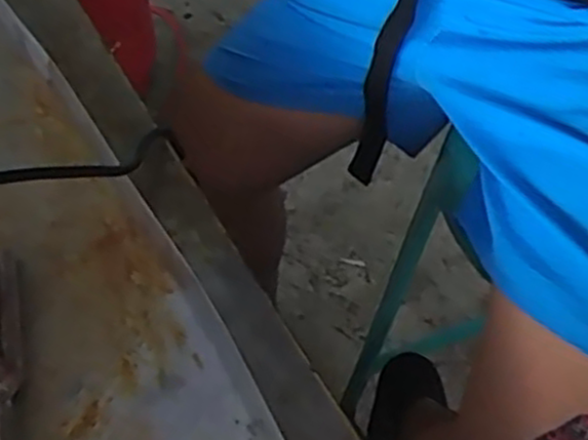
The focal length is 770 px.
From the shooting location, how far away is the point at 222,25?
1.928 meters

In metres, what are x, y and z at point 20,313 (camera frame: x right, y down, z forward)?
(-0.142, 0.048, 0.388)

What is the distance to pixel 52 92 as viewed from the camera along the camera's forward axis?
1.650 ft

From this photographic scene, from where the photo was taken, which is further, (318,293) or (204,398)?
(318,293)

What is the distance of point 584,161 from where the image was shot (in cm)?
42.1

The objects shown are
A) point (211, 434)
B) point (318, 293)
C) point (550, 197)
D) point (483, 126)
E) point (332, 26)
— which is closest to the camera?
point (211, 434)

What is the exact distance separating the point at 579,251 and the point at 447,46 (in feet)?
0.615

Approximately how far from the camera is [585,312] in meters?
0.382

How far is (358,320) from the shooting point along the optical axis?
1.296 metres

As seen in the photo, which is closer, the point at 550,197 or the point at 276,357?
the point at 276,357

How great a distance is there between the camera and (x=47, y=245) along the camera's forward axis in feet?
1.393

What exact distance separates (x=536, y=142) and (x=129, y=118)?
0.247m

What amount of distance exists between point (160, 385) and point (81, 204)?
130 millimetres

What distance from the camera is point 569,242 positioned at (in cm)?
40.1

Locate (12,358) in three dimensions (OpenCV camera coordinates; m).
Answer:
(-0.139, 0.068, 0.370)

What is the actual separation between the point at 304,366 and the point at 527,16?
247mm

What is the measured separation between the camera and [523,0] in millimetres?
456

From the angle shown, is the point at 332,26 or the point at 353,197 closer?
the point at 332,26

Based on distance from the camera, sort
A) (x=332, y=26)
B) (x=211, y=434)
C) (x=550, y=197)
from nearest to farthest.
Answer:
1. (x=211, y=434)
2. (x=550, y=197)
3. (x=332, y=26)

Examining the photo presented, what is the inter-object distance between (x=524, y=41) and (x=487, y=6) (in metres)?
0.031

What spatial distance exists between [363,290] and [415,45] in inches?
32.57

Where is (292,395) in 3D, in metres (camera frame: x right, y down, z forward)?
(-0.001, 0.084, 0.372)

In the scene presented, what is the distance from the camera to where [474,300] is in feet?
4.397
